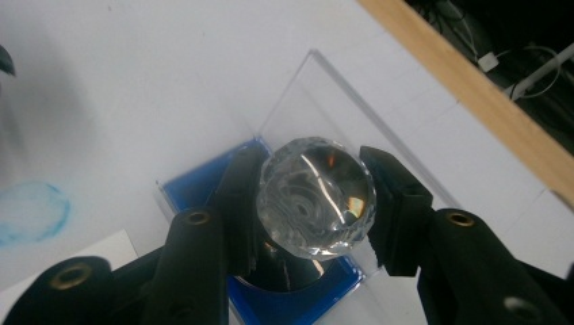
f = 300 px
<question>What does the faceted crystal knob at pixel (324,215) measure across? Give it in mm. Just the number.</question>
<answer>34</answer>
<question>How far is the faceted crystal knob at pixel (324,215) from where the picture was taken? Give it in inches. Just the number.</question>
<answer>3.3</answer>
